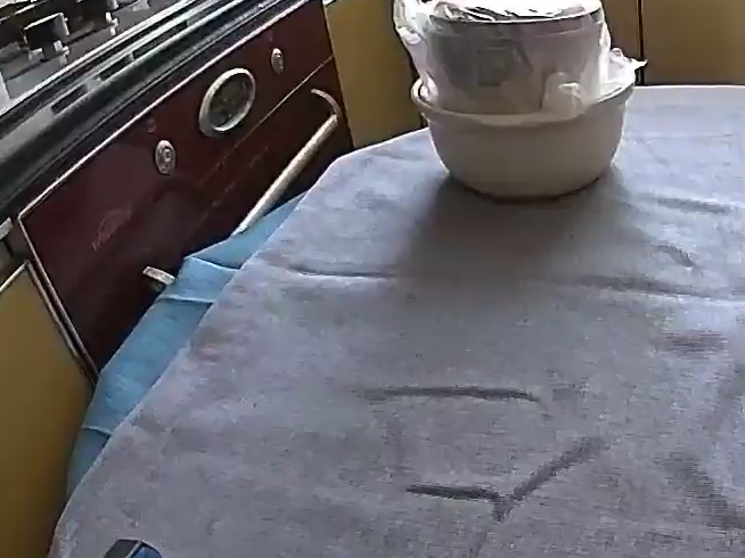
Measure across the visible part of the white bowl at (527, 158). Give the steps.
Actual span ≈ 14.9 cm
Edges: (432, 139), (620, 139)
Apparent span = 620 − 432 = 188 px
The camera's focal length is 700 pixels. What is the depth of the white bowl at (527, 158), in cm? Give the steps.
Distance from the camera = focal length × actual span ÷ apparent span = 700 × 14.9 ÷ 188 = 55.5 cm
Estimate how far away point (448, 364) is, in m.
0.410
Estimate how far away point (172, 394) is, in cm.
41.8
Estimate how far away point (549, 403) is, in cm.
37.6
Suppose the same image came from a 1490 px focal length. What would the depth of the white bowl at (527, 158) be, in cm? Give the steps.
Distance from the camera = focal length × actual span ÷ apparent span = 1490 × 14.9 ÷ 188 = 118.1 cm
